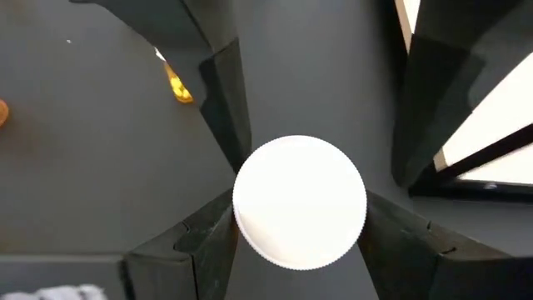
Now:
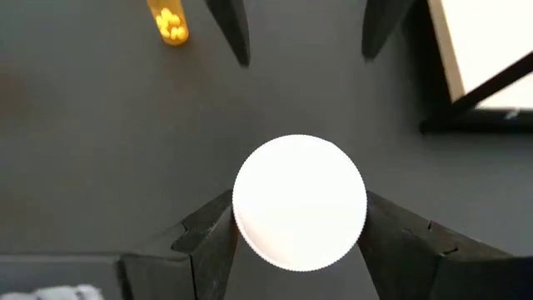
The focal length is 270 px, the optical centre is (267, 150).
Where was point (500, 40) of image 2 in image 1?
[477, 117]
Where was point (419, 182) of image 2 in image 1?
hidden
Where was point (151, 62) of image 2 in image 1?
[161, 117]
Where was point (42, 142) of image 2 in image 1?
[51, 188]
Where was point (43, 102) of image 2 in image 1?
[58, 149]
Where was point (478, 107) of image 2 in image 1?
[459, 178]
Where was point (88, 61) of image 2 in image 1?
[104, 113]
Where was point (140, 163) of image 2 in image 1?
[142, 213]
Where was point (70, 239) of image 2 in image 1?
hidden
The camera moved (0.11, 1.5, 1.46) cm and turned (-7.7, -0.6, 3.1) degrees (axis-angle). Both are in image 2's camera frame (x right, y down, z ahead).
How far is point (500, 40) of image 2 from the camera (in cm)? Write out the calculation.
Match in image 1: (477, 117)
Lens distortion: small
Without the rotation = (477, 117) rotated by (7.7, 0.6, -3.1) degrees = (485, 67)
Parallax in y = 67 − 40 = 27 px
Pixels from centre = 67 − 150 = -83 px
Depth = (focal length × move down − pixels from centre × move ahead) / parallax = (270 × 1.5 − (-83) × 1.46) / 27 = (405 − (-121.18)) / 27 = 526.18 / 27 = 19.5 cm
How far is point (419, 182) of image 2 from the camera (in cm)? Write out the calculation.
Match in image 1: hidden, so can't triangulate
Estimated depth ≈ 20.1 cm
